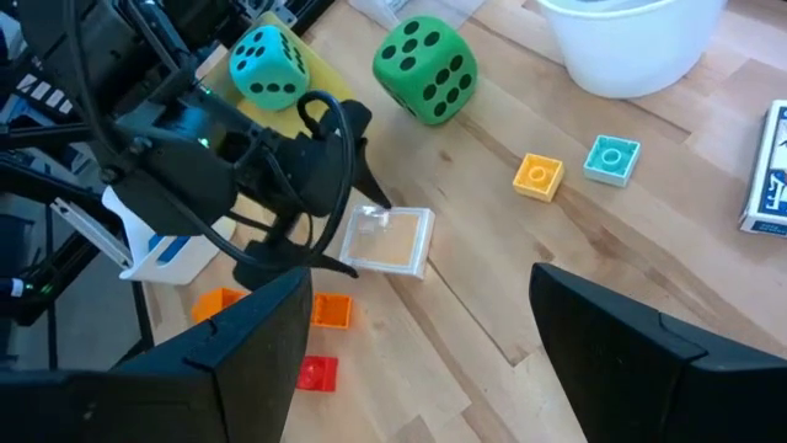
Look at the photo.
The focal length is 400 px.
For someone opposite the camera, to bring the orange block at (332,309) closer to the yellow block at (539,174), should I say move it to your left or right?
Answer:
left
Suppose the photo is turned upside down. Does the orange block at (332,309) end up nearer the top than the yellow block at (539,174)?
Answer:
yes
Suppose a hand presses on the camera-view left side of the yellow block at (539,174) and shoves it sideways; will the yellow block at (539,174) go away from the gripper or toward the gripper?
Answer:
away from the gripper
